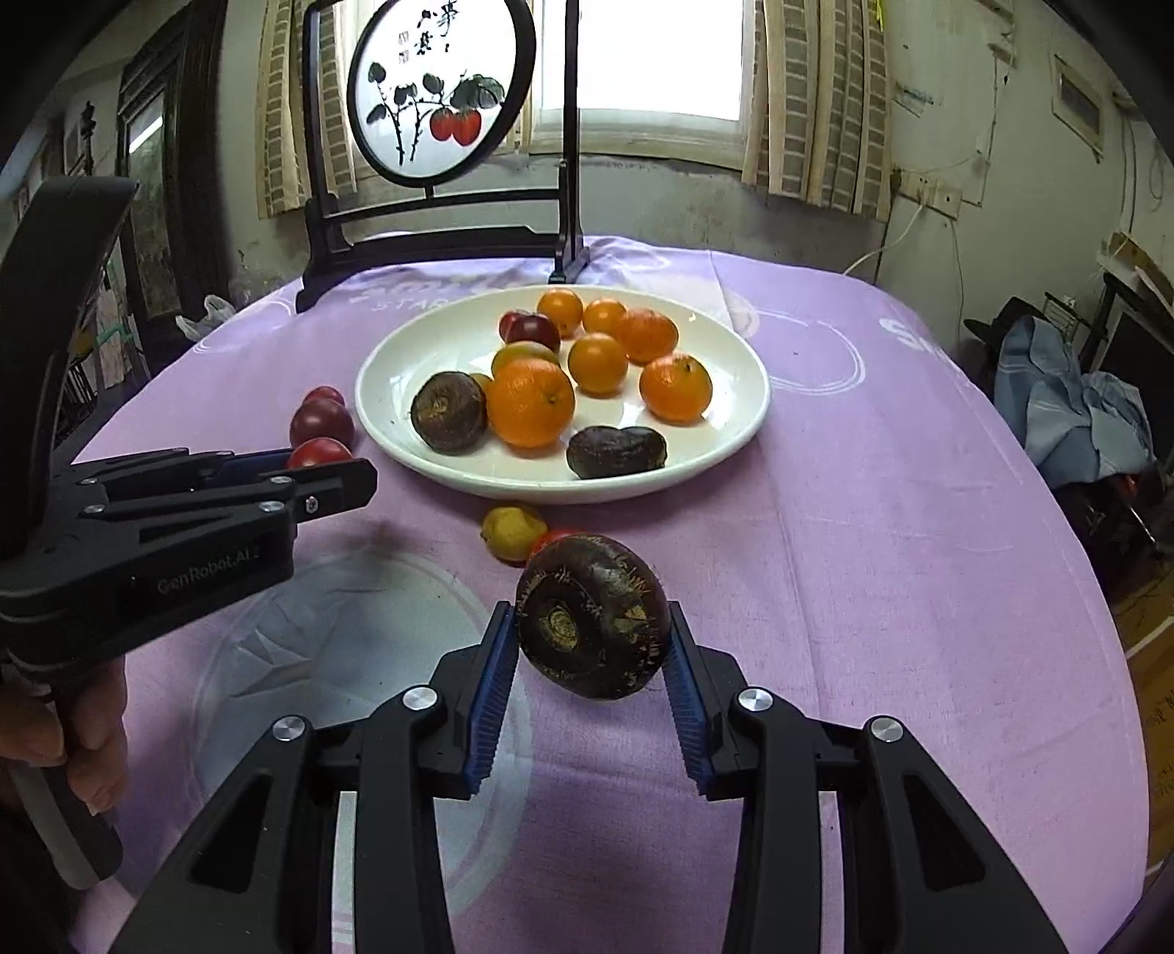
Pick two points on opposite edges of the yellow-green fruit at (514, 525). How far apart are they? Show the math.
True span ≈ 2.4 cm
Endpoints: (494, 554), (526, 509)
Span in pixels = √((526 − 494)² + (554 − 509)²) = 55 px
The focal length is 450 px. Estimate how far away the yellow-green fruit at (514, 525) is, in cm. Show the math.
Distance from the camera = focal length × true span / span in pixels = 450 × 2.4 / 55 = 19.6 cm
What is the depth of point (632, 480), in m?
0.183
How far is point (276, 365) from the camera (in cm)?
33.5
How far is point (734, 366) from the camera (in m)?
0.288
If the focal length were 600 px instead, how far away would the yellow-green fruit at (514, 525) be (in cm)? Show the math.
Distance from the camera = focal length × true span / span in pixels = 600 × 2.4 / 55 = 26.2 cm
